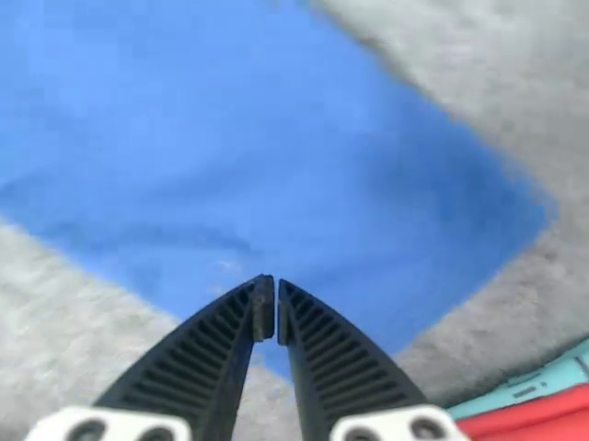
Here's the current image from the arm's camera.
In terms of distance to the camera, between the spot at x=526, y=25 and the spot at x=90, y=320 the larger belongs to the spot at x=90, y=320.
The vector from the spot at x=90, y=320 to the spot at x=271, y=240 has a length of 104 mm.
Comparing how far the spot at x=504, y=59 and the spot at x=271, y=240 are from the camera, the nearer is the spot at x=504, y=59.
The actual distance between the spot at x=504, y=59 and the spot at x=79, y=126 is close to 174 mm.
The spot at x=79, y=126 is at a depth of 173 mm.
